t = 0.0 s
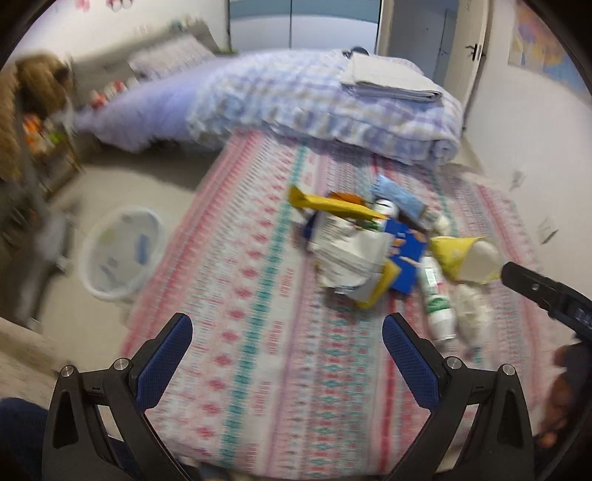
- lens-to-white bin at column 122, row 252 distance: 0.423 metres
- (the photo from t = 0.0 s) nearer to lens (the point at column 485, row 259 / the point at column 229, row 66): The point at column 485, row 259
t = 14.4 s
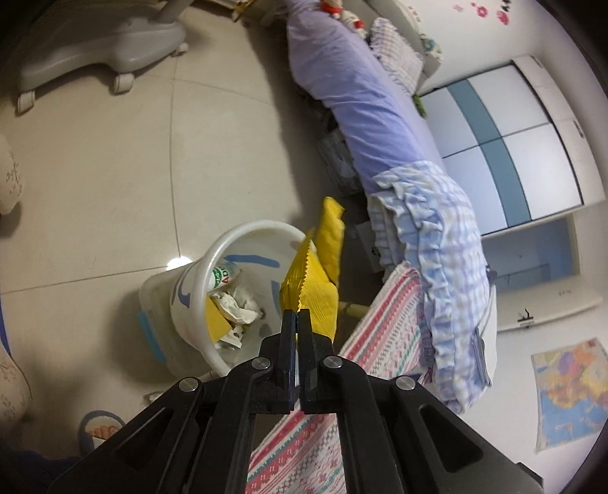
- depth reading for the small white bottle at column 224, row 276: 0.351 metres
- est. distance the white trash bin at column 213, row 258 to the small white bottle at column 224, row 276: 0.150 metres
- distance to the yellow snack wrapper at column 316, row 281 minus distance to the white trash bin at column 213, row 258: -0.080 metres
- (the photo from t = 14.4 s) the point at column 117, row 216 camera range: 0.402 metres
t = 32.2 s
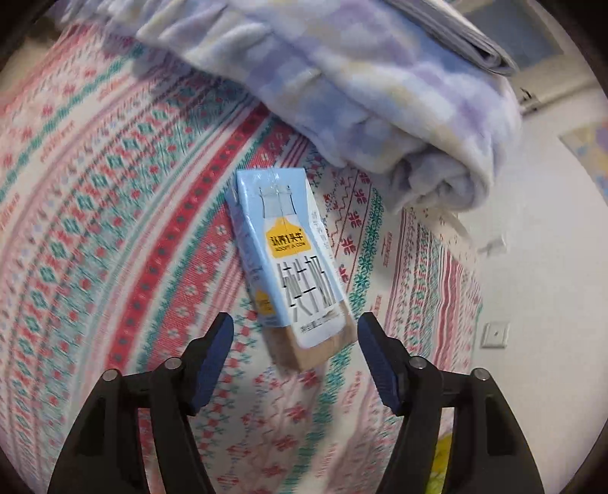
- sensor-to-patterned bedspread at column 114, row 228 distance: 0.108 metres
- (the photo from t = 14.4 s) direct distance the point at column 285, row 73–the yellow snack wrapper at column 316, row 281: 1.282 metres
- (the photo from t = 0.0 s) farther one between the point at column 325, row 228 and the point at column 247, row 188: The point at column 247, row 188
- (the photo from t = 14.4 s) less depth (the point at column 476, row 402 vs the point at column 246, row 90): The point at column 476, row 402
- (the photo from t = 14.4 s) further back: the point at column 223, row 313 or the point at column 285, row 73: The point at column 285, row 73
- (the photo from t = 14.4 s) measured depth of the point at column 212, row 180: 0.590 metres
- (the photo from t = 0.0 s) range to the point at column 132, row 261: 0.459 metres
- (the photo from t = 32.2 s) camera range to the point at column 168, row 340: 0.117 metres
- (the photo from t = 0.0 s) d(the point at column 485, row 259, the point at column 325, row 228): 0.261 metres
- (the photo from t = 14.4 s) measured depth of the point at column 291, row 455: 0.203 metres
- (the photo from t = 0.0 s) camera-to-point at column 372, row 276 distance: 0.225 metres
